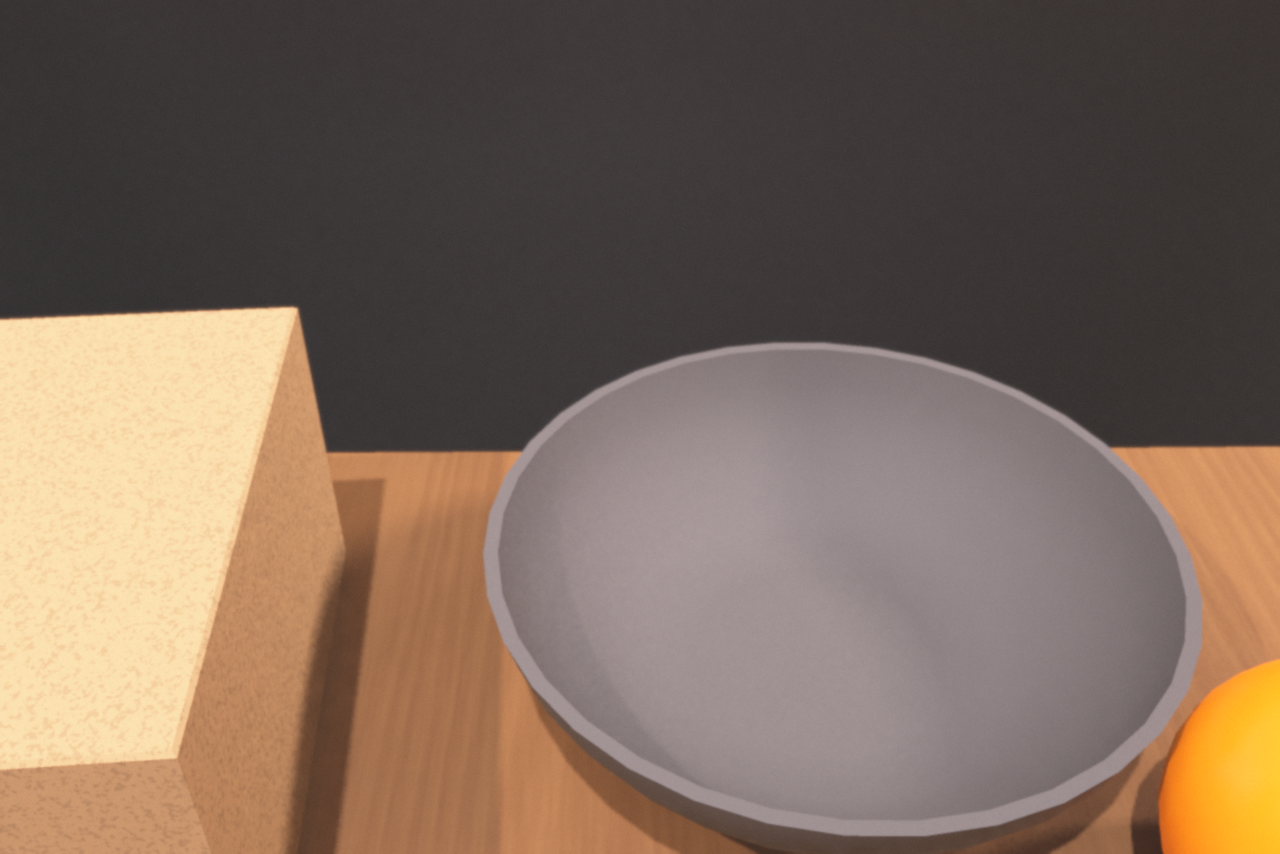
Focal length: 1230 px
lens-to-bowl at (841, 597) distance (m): 0.296
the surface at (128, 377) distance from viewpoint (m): 0.248
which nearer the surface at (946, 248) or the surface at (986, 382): surface at (986, 382)
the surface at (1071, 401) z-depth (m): 0.669
